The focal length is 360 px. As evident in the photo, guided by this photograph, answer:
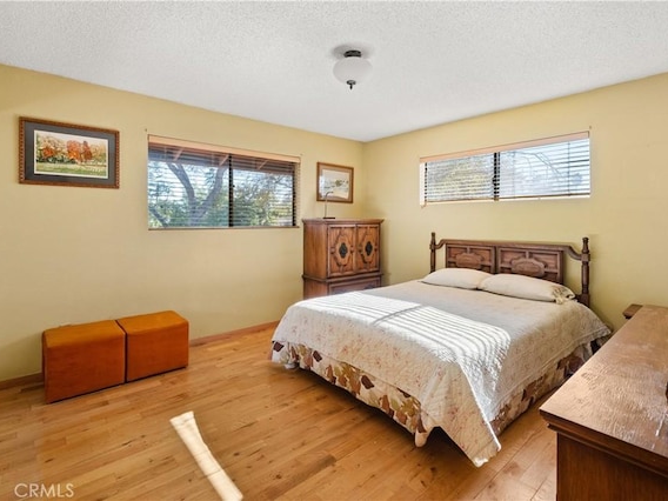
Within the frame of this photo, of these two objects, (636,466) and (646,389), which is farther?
(646,389)

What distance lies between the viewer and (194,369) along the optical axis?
310 centimetres

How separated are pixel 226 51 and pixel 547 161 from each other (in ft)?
10.1

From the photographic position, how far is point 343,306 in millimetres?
2907

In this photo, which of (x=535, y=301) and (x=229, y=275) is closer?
(x=535, y=301)

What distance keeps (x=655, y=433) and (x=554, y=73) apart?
273 cm

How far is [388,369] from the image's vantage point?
2.22 meters

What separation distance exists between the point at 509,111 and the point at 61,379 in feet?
15.1

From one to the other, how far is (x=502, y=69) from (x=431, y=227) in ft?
6.68

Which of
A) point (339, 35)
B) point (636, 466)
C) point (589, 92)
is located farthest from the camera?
point (589, 92)

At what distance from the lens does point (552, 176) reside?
11.6 feet

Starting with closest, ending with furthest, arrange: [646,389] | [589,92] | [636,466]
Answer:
1. [636,466]
2. [646,389]
3. [589,92]

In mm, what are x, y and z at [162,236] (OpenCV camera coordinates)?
(-1680, -132, 3463)

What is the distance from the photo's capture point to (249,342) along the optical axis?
3.81m

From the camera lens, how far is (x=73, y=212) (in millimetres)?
2960

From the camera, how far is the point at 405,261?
4.77 m

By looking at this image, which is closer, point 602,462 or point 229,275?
point 602,462

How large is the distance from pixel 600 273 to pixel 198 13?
3711mm

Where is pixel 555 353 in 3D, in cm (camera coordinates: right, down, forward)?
(160, 75, 263)

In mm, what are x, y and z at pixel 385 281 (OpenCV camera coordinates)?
(713, 438, 5034)

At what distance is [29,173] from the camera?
276 centimetres

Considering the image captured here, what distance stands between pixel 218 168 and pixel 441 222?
268 centimetres

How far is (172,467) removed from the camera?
1.86 metres
